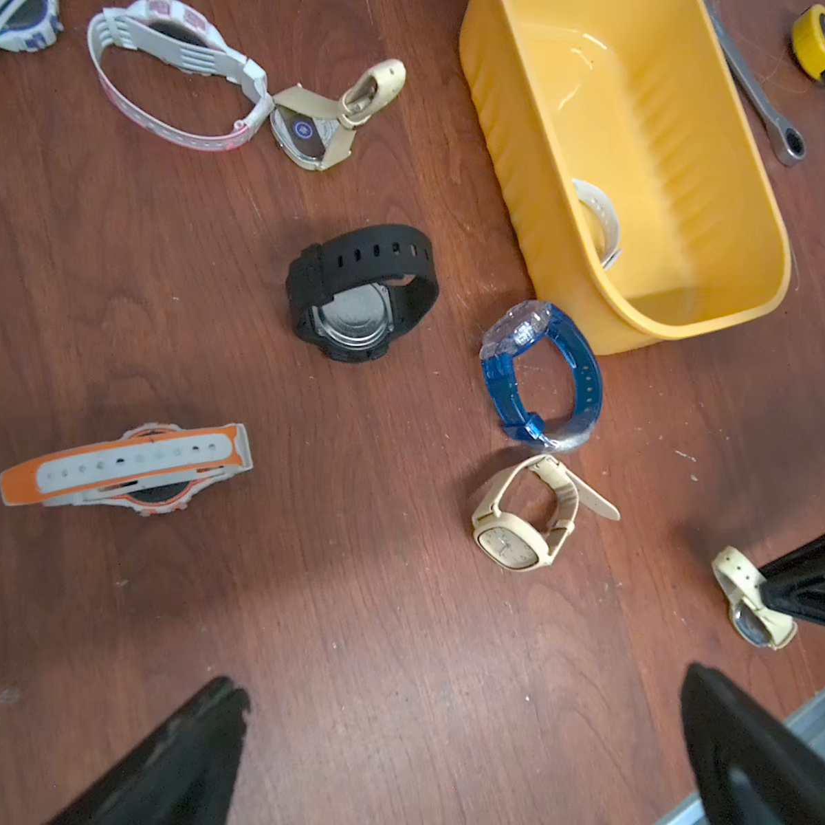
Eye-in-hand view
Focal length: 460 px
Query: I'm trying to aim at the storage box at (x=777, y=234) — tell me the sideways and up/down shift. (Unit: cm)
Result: 19.5 centimetres to the right / 5.4 centimetres up
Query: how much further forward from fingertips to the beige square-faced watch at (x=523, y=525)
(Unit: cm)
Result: around 11.1 centimetres
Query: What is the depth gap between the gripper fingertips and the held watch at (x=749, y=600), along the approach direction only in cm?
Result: around 13.7 centimetres
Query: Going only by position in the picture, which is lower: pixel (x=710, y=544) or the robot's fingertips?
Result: the robot's fingertips
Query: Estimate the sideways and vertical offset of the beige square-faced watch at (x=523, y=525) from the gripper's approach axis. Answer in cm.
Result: 2.5 centimetres to the right / 5.2 centimetres down
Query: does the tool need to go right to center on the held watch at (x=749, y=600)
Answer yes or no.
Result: yes
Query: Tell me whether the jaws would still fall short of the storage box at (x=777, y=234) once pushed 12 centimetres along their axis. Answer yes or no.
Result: yes
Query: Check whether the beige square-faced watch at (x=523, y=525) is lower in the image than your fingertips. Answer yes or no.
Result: no
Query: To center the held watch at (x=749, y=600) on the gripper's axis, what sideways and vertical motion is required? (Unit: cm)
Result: 16.5 centimetres to the right / 12.6 centimetres down
